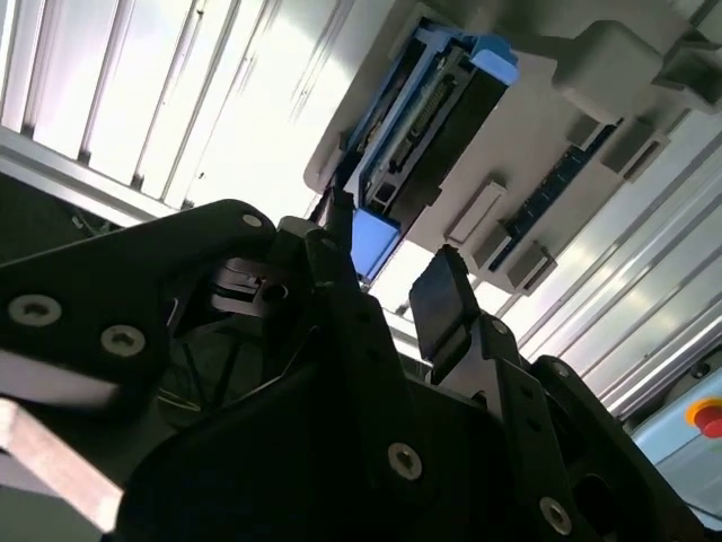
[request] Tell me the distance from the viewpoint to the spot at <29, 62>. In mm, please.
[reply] 297 mm
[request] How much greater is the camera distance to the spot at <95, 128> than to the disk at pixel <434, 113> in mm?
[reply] 154 mm
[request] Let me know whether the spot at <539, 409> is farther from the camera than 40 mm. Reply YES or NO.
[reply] YES
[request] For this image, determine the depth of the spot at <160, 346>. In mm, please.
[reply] 66 mm
